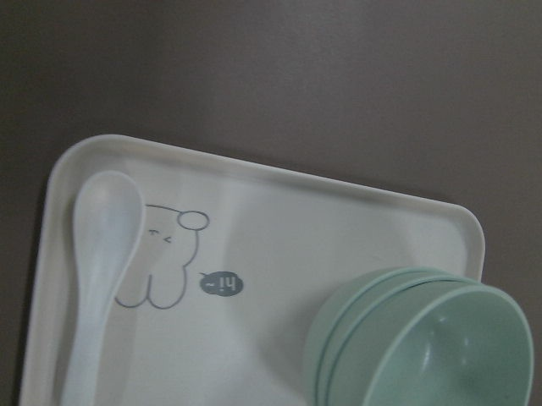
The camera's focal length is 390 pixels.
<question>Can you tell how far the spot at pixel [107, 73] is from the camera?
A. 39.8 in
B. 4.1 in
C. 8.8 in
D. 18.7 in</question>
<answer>C. 8.8 in</answer>
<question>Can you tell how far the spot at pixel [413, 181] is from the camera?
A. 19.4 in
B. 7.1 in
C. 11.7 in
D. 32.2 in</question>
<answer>C. 11.7 in</answer>
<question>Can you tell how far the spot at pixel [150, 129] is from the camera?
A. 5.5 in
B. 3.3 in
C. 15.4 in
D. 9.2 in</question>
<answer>D. 9.2 in</answer>
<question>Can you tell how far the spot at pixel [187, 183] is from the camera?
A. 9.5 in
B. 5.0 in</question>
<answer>A. 9.5 in</answer>
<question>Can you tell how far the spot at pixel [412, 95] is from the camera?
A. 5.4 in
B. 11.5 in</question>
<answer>B. 11.5 in</answer>
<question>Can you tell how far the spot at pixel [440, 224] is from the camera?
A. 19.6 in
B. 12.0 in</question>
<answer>B. 12.0 in</answer>
